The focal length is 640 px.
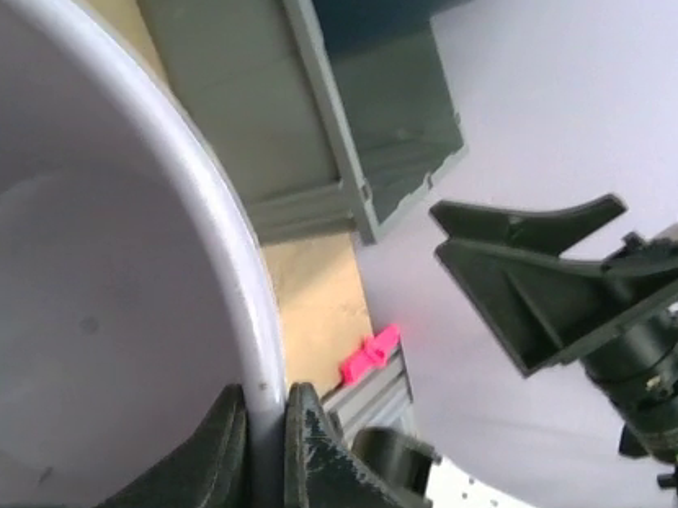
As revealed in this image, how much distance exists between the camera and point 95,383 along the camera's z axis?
0.633 feet

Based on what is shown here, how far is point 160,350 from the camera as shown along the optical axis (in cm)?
18.5

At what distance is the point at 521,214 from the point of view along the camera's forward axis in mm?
420

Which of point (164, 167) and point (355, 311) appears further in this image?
point (355, 311)

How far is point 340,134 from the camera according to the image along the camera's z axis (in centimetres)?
51.0

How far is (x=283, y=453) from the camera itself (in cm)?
11.1

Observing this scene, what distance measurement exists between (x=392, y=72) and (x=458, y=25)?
93mm

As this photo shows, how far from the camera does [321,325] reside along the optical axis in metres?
0.751

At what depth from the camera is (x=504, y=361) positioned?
2.742ft

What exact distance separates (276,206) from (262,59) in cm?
12.3

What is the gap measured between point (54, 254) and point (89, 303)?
0.018 metres

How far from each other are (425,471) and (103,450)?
43.0cm

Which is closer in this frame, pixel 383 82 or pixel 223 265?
pixel 223 265

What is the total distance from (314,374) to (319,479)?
2.114ft

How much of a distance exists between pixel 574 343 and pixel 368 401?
1.673 feet

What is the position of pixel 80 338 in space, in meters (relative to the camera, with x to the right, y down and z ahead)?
(-0.081, 0.027, 0.193)

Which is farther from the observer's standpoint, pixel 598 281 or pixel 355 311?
pixel 355 311

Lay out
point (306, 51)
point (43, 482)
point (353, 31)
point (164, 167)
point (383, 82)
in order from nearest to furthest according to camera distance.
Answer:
point (164, 167), point (43, 482), point (306, 51), point (353, 31), point (383, 82)

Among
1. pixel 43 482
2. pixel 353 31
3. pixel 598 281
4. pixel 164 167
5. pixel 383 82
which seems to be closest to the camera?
pixel 164 167

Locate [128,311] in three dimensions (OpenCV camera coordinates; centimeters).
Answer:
(-6.3, 1.7, 18.8)

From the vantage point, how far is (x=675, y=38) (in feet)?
2.204

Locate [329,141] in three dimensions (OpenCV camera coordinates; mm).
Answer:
(-9, -90, 520)

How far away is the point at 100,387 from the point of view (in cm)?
19.3
